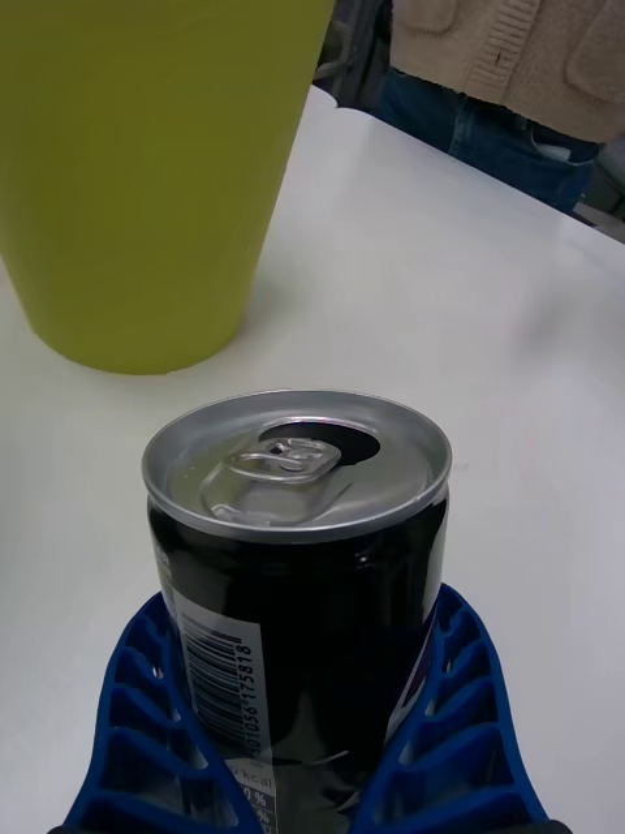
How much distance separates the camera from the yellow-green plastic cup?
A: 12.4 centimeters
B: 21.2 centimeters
B
